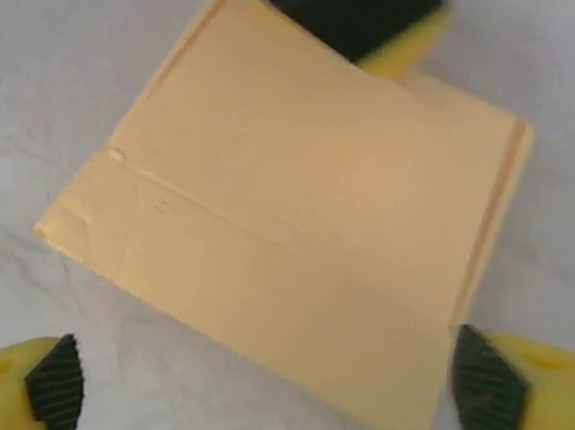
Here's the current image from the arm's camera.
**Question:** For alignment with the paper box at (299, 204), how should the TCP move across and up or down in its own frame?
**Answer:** Right by 0.5 in / down by 1.7 in

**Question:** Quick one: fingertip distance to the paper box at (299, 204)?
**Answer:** Approx. 5.1 in

